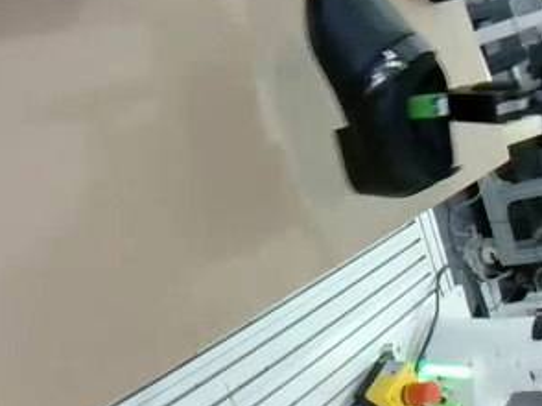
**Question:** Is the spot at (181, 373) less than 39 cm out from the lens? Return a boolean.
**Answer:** false

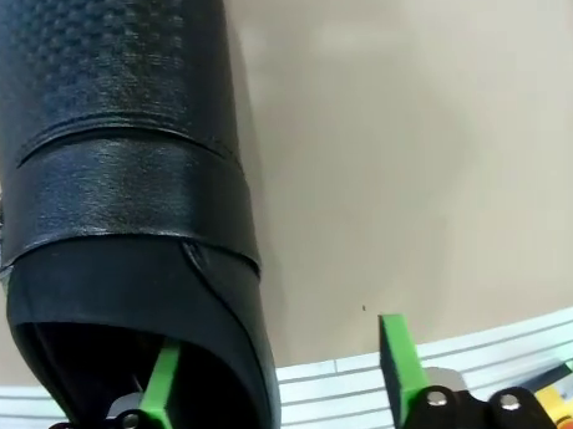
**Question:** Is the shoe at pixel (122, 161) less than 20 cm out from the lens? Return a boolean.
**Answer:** true

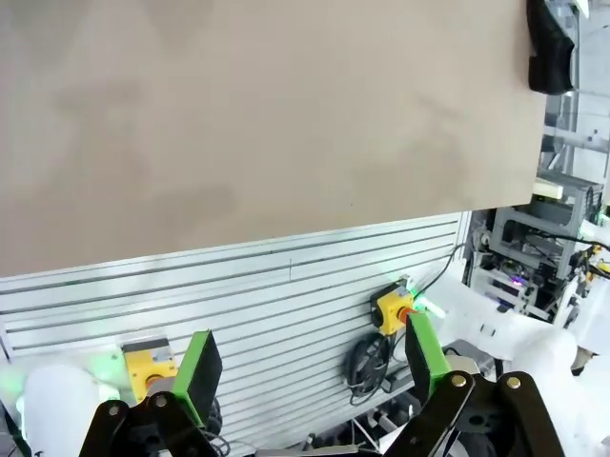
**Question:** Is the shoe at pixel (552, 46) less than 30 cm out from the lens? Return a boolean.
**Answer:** false

